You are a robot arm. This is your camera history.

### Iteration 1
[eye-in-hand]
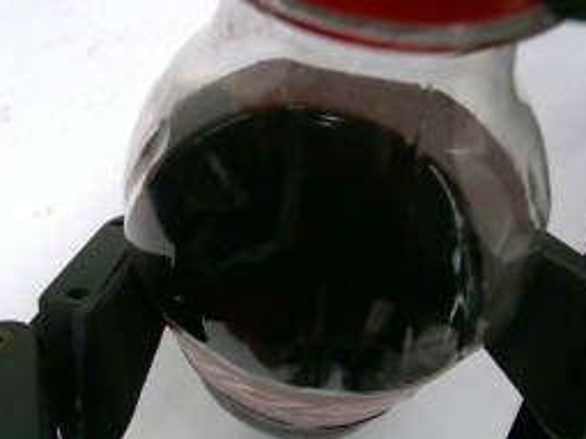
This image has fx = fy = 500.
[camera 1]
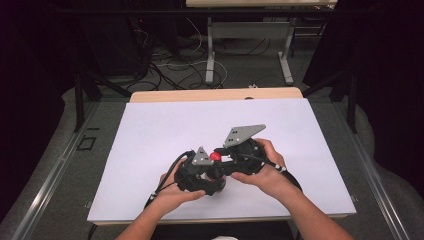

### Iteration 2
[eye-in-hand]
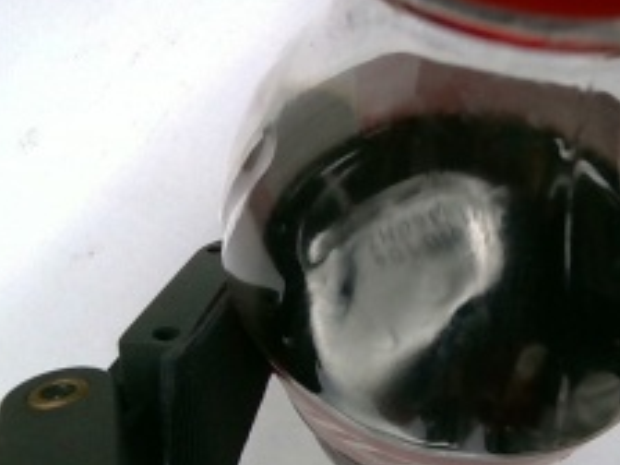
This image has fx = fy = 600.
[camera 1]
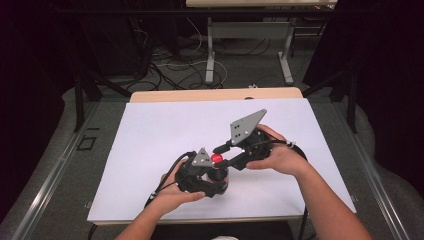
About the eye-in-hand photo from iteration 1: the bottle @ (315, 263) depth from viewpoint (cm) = 7.0
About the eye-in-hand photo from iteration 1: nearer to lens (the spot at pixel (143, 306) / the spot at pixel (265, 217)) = spot at pixel (265, 217)
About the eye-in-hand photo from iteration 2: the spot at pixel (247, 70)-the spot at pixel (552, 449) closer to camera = spot at pixel (552, 449)
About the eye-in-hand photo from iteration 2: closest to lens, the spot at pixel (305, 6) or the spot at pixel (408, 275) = spot at pixel (408, 275)
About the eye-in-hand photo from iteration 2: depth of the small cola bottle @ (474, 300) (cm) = 6.6
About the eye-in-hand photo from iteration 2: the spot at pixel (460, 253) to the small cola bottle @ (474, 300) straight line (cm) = 0.6
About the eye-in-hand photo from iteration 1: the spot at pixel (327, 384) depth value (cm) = 7.6
